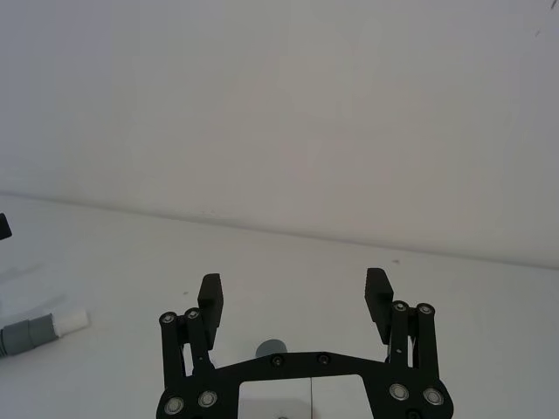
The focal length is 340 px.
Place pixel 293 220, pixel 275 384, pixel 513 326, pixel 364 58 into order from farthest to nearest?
pixel 293 220, pixel 364 58, pixel 513 326, pixel 275 384

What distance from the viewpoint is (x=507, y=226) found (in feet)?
1.579

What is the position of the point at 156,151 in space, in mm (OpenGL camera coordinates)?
(-195, 91, -537)

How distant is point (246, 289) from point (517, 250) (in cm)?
40.0

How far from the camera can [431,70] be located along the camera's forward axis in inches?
16.14

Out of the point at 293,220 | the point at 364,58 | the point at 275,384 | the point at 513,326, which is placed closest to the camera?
the point at 275,384

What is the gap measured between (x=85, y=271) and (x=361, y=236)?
1.262ft

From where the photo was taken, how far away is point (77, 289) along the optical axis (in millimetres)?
387

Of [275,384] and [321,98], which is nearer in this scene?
[275,384]

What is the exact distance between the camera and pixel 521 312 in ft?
1.184

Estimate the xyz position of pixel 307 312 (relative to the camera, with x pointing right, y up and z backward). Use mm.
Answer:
(26, -105, -347)

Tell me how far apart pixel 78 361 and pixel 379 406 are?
29.2 centimetres

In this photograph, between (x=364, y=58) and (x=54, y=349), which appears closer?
(x=54, y=349)

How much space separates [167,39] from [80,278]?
328mm

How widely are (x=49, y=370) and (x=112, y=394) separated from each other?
0.225 feet

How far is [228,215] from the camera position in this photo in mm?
566

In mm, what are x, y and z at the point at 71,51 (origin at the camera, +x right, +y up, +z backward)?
(-301, 226, -487)

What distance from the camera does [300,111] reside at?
0.465 m

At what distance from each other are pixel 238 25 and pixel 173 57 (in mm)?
104

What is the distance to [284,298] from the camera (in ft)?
1.210

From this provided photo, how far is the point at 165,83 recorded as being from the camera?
1.598ft

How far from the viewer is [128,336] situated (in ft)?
1.054

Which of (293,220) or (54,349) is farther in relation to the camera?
(293,220)
